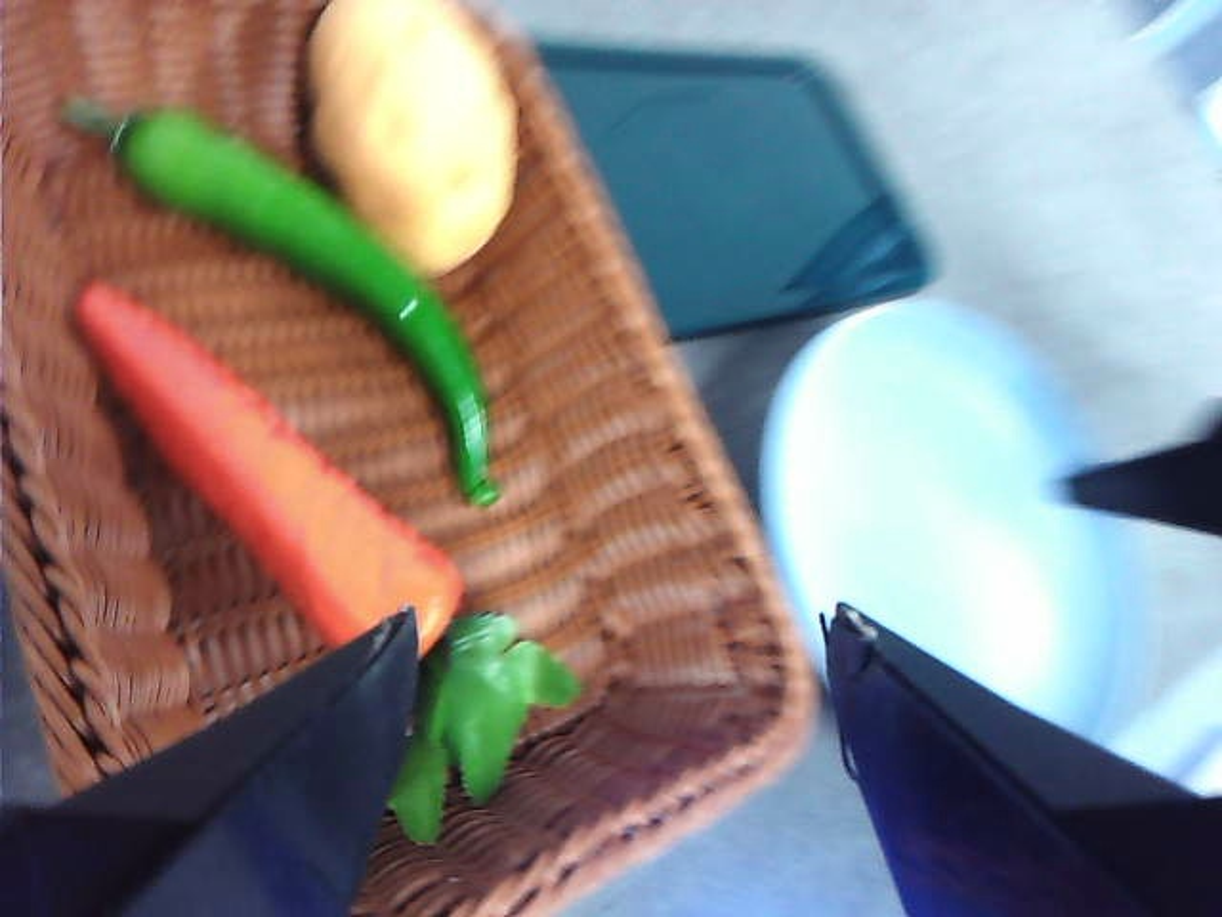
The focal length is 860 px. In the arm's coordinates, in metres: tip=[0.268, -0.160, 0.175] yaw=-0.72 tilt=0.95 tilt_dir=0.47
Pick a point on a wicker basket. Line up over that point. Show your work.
Wicker basket: pixel (631, 553)
Spot straight below the gripper: (385, 777)
Offset right in the image ≈ 0.069 m
Offset up in the image ≈ 0.073 m
Image right, in the arm's axes = (cos(yaw), sin(yaw)) = (cos(-0.72), sin(-0.72)) = (0.752, -0.659)
Image up, in the arm's axes = (-sin(yaw), cos(yaw)) = (0.659, 0.752)
Move = offset right × image right + offset up × image up = 0.069 × (0.752, -0.659) + 0.073 × (0.659, 0.752) = (0.100, 0.009) m
Target = tip + move = (0.268, -0.160) + (0.100, 0.009) = (0.368, -0.151) m
Distance to move = √(0.100² + 0.009²) = 0.100 m
Lined up to begin with (within 0.02 m)? 0.100 ≥ 0.02, so no
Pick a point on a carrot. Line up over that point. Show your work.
Carrot: pixel (258, 480)
Spot straight below the gripper: (385, 777)
Offset right in the image ≈ -0.052 m
Offset up in the image ≈ 0.068 m
Image right, in the arm's axes = (cos(yaw), sin(yaw)) = (cos(-0.72), sin(-0.72)) = (0.752, -0.659)
Image up, in the arm's axes = (-sin(yaw), cos(yaw)) = (0.659, 0.752)
Move = offset right × image right + offset up × image up = -0.052 × (0.752, -0.659) + 0.068 × (0.659, 0.752) = (0.006, 0.085) m
Target = tip + move = (0.268, -0.160) + (0.006, 0.085) = (0.274, -0.075) m
Distance to move = √(0.006² + 0.085²) = 0.085 m
Lined up to begin with (within 0.02 m)? 0.085 ≥ 0.02, so no
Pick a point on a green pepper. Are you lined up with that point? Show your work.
Green pepper: pixel (316, 239)
Spot straight below the gripper: (385, 777)
Offset right in the image ≈ -0.051 m
Offset up in the image ≈ 0.152 m
Image right, in the arm's axes = (cos(yaw), sin(yaw)) = (cos(-0.72), sin(-0.72)) = (0.752, -0.659)
Image up, in the arm's axes = (-sin(yaw), cos(yaw)) = (0.659, 0.752)
Move = offset right × image right + offset up × image up = -0.051 × (0.752, -0.659) + 0.152 × (0.659, 0.752) = (0.062, 0.148) m
Target = tip + move = (0.268, -0.160) + (0.062, 0.148) = (0.330, -0.012) m
Distance to move = √(0.062² + 0.148²) = 0.160 m
Lined up (within 0.02 m)? 0.160 ≥ 0.02, so no
